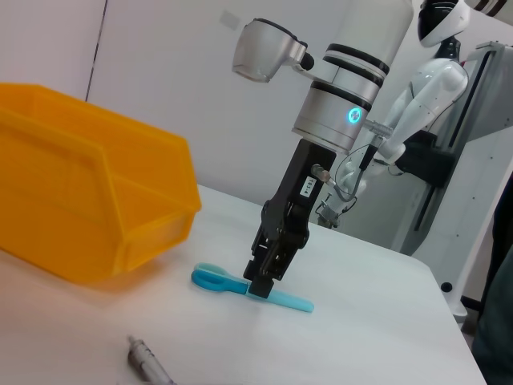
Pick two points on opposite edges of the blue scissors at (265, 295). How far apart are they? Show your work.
Physical size ≈ 12.1 cm
Endpoints: (192, 271), (312, 311)
Size in pixels = √((312 − 192)² + (311 − 271)²) = 126 px
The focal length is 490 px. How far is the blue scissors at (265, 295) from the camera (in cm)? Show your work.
Distance from the camera = focal length × physical size ÷ size in pixels = 490 × 12.1 ÷ 126 = 47.1 cm
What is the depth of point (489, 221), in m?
1.88
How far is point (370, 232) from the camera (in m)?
2.24
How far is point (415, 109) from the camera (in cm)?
175.6
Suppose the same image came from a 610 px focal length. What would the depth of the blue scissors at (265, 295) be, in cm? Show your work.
Distance from the camera = focal length × physical size ÷ size in pixels = 610 × 12.1 ÷ 126 = 58.6 cm
